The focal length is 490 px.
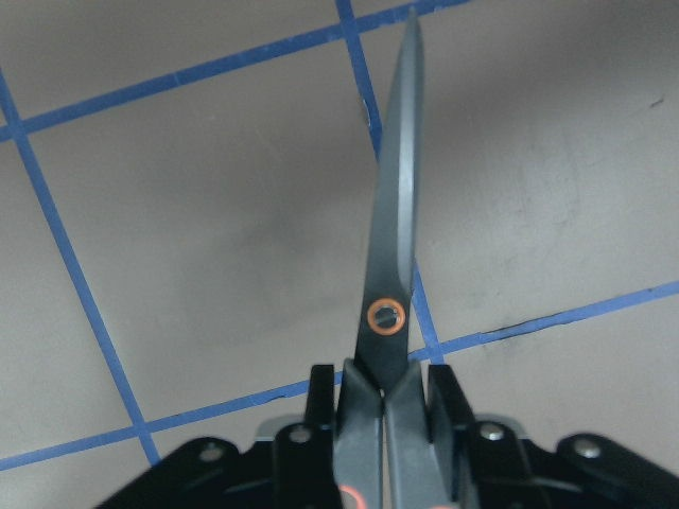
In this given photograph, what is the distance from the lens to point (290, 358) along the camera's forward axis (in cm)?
37.2

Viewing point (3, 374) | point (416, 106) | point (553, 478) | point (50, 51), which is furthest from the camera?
point (3, 374)

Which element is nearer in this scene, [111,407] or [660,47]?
[660,47]

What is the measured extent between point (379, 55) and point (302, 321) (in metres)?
0.20

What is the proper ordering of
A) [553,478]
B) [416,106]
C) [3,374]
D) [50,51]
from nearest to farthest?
[553,478] → [416,106] → [50,51] → [3,374]

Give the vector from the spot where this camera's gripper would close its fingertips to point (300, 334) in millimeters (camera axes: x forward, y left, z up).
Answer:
(208, 44, -3)

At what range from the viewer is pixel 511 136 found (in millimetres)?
345

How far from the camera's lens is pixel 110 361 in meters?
0.37

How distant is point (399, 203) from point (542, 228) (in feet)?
0.85

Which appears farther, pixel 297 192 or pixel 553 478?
pixel 297 192

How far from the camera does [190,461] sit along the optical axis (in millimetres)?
104

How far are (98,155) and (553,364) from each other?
0.37 metres

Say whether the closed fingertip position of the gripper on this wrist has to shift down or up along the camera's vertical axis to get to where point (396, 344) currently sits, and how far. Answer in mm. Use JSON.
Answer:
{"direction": "up", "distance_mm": 33}

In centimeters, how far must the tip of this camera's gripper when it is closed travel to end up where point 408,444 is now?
2.4

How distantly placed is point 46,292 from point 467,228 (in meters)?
0.31

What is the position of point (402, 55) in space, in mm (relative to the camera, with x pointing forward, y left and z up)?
(135, -16, 54)

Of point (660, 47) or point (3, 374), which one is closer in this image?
point (660, 47)

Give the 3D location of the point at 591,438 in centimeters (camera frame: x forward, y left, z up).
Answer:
(10.9, -5.5, -4.1)

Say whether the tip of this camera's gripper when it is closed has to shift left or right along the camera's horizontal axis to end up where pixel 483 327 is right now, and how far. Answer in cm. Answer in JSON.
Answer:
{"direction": "right", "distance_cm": 9.3}

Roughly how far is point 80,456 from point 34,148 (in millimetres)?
238

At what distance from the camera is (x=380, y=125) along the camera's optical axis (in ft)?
1.12

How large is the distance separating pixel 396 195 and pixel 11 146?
32.7cm

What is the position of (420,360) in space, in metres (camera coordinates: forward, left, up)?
(0.375, -0.058, -0.082)

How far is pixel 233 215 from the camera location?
352mm

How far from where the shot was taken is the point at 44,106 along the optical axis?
1.103 ft

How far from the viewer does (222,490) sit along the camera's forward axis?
0.334 ft

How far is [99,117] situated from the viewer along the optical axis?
33.9 cm
